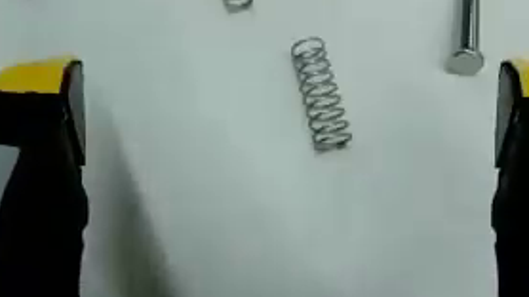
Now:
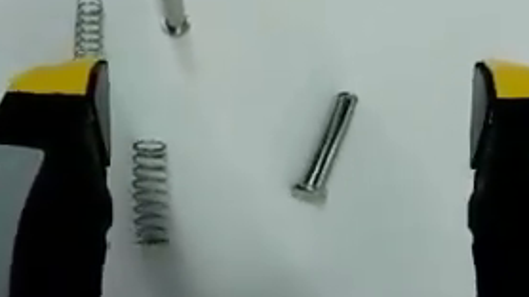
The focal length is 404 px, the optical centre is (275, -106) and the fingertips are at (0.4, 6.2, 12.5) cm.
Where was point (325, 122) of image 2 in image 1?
[457, 3]
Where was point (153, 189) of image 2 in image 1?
[322, 84]
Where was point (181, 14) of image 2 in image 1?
out of view
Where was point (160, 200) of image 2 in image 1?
[332, 94]
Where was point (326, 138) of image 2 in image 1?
[464, 9]
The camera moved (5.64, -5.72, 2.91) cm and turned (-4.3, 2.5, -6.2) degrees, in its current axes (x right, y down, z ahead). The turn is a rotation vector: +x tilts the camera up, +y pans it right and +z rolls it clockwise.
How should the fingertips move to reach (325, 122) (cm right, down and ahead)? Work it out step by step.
Same point in image 1: (457, 3)
Lens distortion: too large to triangulate
Depth ~ 17.6 cm
Right of the camera ~ 2.4 cm
Down from the camera ~ 11.3 cm
From the fingertips = (right, down, depth) - fingertips = (2.4, 11.3, 17.6) - (0.4, 6.2, 12.5) = (2.0, 5.1, 5.1) cm
Would the fingertips close on that exact spot? no
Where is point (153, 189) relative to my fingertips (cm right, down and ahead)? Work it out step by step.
Same point in image 1: (322, 84)
Lens distortion: too large to triangulate
Depth ~ 13.8 cm
Right of the camera ~ -5.4 cm
Down from the camera ~ 13.1 cm
From the fingertips = (right, down, depth) - fingertips = (-5.4, 13.1, 13.8) - (0.4, 6.2, 12.5) = (-5.8, 6.9, 1.3) cm
Would the fingertips close on that exact spot? no
